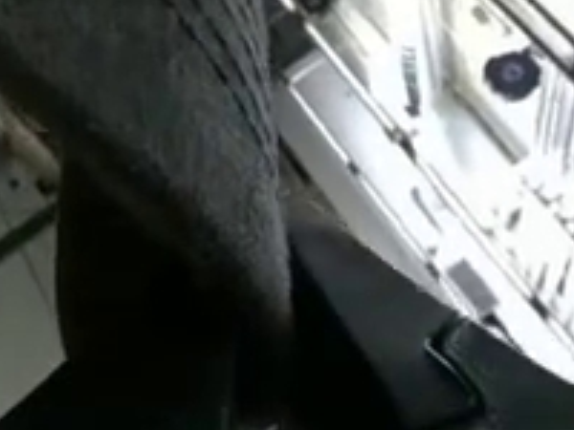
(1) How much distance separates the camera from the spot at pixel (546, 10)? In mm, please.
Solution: About 2763 mm
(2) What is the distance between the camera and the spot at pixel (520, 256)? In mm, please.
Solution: About 5315 mm
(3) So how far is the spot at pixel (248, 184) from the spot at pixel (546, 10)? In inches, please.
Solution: About 112.0 in
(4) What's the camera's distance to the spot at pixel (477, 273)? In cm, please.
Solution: About 544.7 cm
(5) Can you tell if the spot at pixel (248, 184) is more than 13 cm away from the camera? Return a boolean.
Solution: False
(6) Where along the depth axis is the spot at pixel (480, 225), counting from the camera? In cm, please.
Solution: About 540.8 cm
